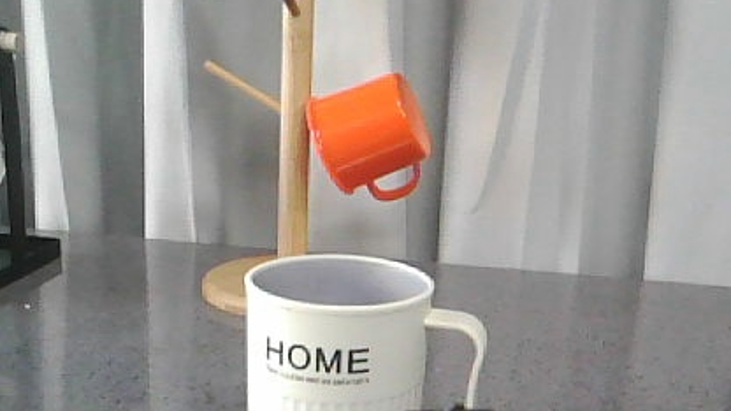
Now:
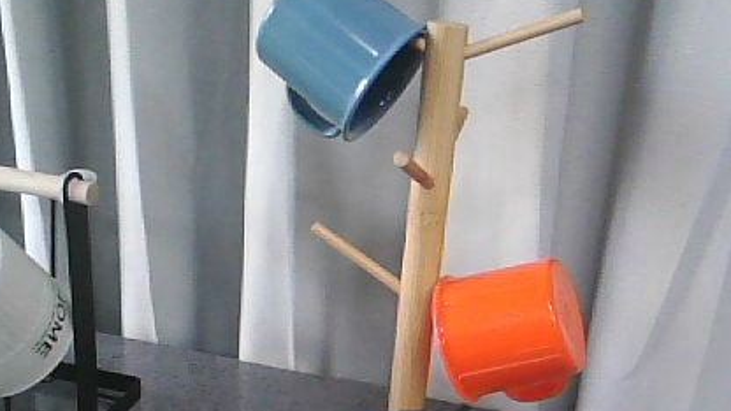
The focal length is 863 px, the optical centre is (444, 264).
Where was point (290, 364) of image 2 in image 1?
[192, 236]
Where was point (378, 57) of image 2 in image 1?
out of view
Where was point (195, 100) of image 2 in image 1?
[95, 10]
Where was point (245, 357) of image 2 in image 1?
[150, 234]
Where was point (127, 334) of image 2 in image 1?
[41, 226]
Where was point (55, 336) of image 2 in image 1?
out of view
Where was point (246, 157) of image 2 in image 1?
[143, 55]
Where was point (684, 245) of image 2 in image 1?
[506, 88]
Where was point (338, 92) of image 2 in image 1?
out of view
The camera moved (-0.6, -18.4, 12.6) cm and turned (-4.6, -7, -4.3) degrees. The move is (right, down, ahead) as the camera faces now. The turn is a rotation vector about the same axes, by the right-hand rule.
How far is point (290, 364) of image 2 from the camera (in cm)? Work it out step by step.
Match in image 1: (192, 236)
Lens distortion: small
With the camera's turn undone = (192, 236) rotated by (4.6, 7, 4.3) degrees = (307, 153)
Shift in y = 153 - 364 = -211 px
Pixels from centre = 153 - 264 = -111 px
Depth = (focal length * move down - pixels from centre * move ahead) / shift = (863 * (-18.4) - (-111) * 12.6) / (-211) = (-15879.2 - (-1398.6)) / (-211) = -14480.6 / (-211) = 68.6 cm
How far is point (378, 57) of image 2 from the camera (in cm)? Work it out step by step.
Match in image 1: out of view, so can't triangulate
Depth by eye ≈ 43.3 cm
